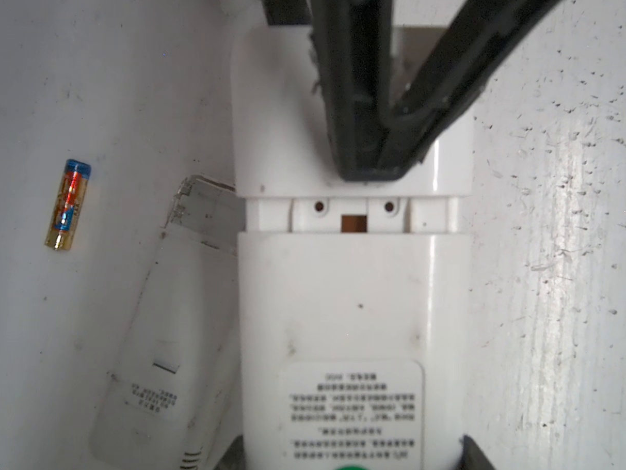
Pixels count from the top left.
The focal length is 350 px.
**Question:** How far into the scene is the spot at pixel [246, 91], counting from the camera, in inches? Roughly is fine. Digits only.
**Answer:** 3

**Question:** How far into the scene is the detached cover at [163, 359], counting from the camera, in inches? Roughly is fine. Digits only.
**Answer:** 6

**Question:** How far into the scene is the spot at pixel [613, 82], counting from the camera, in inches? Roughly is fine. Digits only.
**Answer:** 6

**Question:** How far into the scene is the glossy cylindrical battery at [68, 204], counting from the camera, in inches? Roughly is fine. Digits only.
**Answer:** 7

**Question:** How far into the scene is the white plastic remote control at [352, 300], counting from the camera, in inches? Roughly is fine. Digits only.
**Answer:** 3

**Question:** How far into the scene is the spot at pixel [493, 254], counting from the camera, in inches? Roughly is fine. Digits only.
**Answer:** 6

